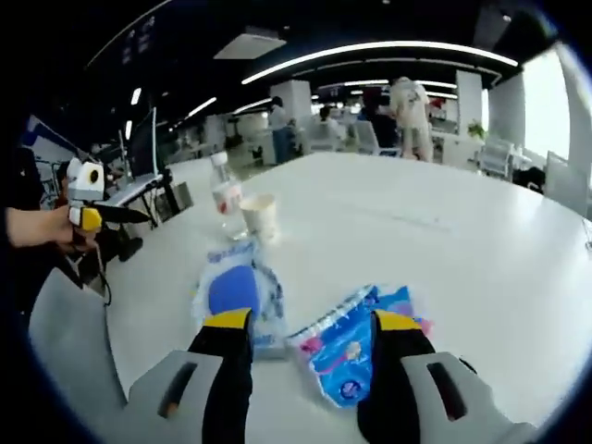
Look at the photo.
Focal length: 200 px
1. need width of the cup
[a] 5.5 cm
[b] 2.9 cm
[a]
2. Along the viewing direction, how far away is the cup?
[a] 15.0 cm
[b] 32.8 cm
[b]
